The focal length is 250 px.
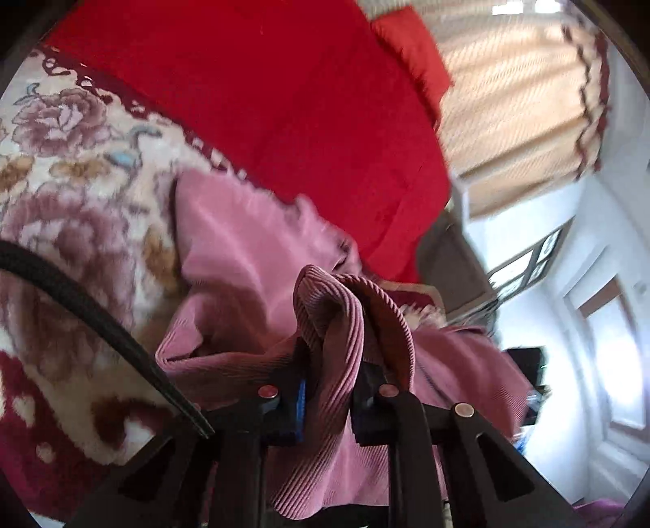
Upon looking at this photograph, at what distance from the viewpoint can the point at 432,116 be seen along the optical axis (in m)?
0.626

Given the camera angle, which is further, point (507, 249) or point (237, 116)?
point (507, 249)

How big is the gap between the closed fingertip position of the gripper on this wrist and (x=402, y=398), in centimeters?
6.2

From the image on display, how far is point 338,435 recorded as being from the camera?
0.253 feet

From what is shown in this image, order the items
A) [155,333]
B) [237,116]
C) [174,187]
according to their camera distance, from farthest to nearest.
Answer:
[237,116] > [174,187] > [155,333]

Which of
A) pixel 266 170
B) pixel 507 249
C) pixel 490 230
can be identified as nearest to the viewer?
pixel 266 170

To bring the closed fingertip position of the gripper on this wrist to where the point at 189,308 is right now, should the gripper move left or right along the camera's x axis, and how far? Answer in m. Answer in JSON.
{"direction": "left", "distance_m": 0.095}

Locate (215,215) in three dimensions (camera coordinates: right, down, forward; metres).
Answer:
(-0.103, -0.061, 0.214)

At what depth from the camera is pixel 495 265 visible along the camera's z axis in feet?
7.756

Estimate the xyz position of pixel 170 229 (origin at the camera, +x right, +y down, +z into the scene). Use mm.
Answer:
(-138, -45, 189)

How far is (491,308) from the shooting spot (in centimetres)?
103.3

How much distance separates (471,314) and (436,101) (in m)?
0.930

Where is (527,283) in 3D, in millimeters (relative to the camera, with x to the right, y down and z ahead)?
(3515, 63, 3233)

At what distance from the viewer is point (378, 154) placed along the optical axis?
0.594 metres

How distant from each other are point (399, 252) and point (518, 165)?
117.0 centimetres

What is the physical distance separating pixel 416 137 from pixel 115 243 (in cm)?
78.7

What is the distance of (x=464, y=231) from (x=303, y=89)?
1071 millimetres

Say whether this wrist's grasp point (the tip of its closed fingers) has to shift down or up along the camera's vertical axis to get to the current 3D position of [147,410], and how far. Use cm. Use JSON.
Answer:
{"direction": "down", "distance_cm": 4.6}

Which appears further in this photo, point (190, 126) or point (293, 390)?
point (190, 126)

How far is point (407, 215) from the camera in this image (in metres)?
0.785

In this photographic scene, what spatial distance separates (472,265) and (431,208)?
396mm

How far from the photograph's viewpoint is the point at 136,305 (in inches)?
5.32

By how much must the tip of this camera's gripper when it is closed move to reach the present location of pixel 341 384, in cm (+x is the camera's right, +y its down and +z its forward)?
(0.6, 0.3, -4.7)

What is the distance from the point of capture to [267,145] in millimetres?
418

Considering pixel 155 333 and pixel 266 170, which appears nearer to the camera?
pixel 155 333

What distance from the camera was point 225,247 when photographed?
0.665 ft

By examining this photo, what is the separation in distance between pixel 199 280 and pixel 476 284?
1.169 m
